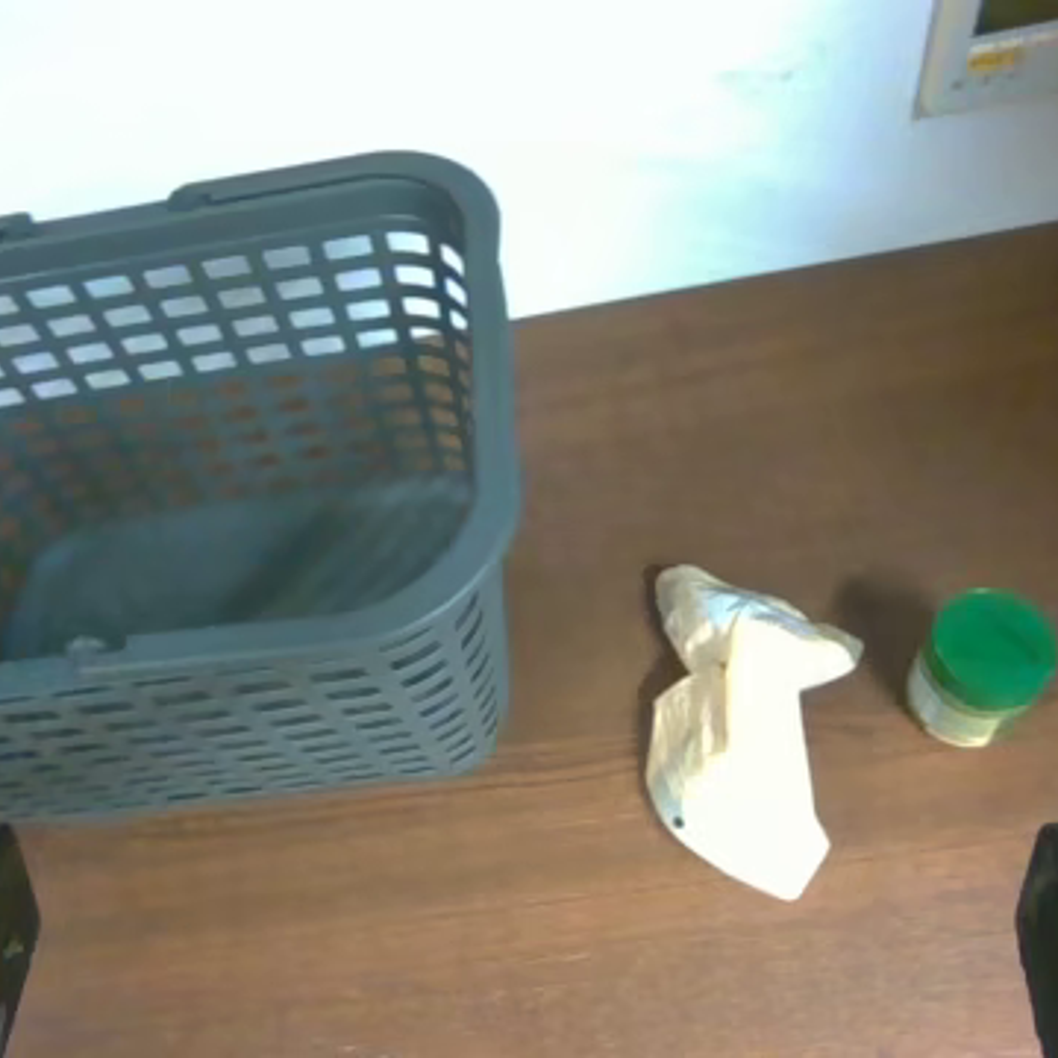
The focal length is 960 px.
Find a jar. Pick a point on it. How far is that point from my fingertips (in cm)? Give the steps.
Where the fingertips would meet: pixel (532, 876), depth ≈ 9.5 cm
Jar: pixel (985, 665), depth ≈ 51.6 cm
Ahead = object depth - fingertip depth = 51.6 - 9.5 = 42.1 cm
Right of the fingertips ≈ 24.5 cm
Down from the fingertips ≈ 4.1 cm
Total distance = sqrt(ahead^2 + right^2 + down^2) = sqrt(42.1^2 + 24.5^2 + 4.1^2) = 48.9 cm
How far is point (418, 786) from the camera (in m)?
0.609
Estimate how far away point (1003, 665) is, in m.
0.515
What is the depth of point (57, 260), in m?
0.534
